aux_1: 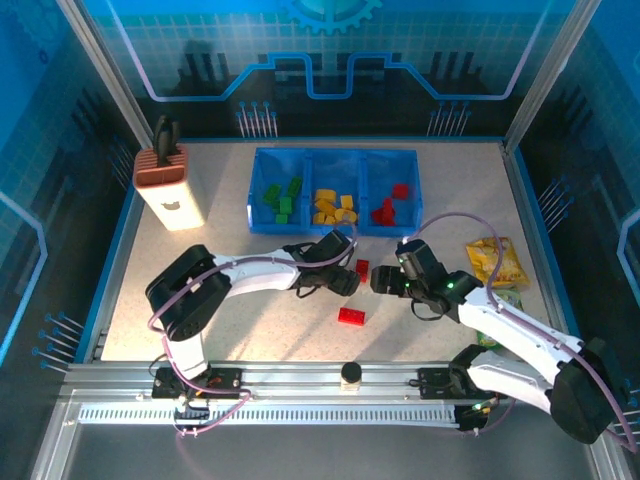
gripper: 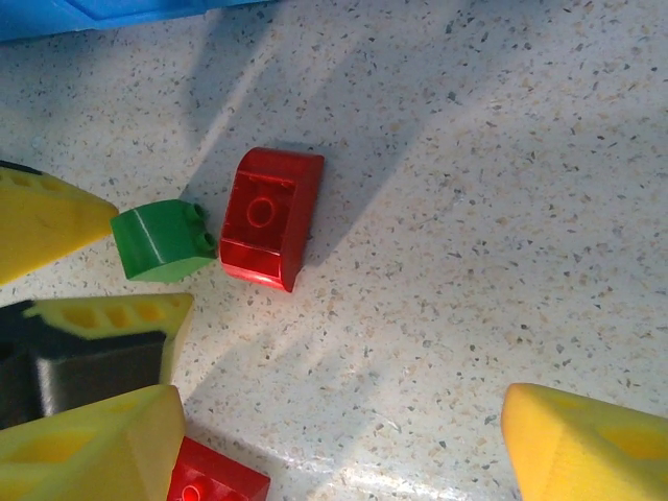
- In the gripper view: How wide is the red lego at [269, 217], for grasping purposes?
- I'd say 3.7 cm.
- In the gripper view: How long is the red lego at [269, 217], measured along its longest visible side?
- Estimated 5.9 cm.
